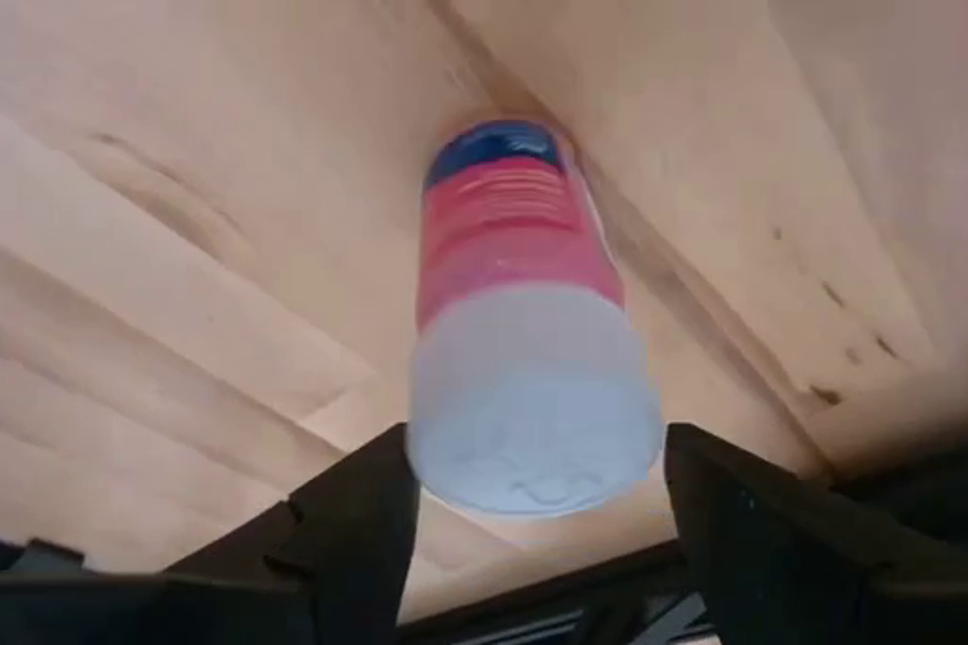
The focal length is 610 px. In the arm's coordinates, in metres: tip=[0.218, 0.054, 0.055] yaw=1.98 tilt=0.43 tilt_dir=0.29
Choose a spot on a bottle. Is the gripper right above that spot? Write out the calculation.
Bottle: pixel (537, 420)
Going straight down, the gripper lands at: (549, 244)
Offset right in the picture ≈ -0.003 m
Offset up in the picture ≈ 0.022 m, after correcting for the viewing angle (in raw pixels, the point is below the landing spot)
Picture right, in the arm's axes = (cos(yaw), sin(yaw)) = (cos(1.98), sin(1.98)) = (-0.398, 0.917)
Picture up, in the arm's axes = (-sin(yaw), cos(yaw)) = (-0.917, -0.398)
Move = offset right · picture right + offset up · picture up = -0.003 · (-0.398, 0.917) + 0.022 · (-0.917, -0.398) = (-0.019, -0.012) m
New position = tip + move = (0.218, 0.054) + (-0.019, -0.012) = (0.199, 0.042) m
Distance to move = √((-0.019)² + (-0.012)²) = 0.022 m
Lined up (within 0.02 m)? 0.022 ≥ 0.02, so no
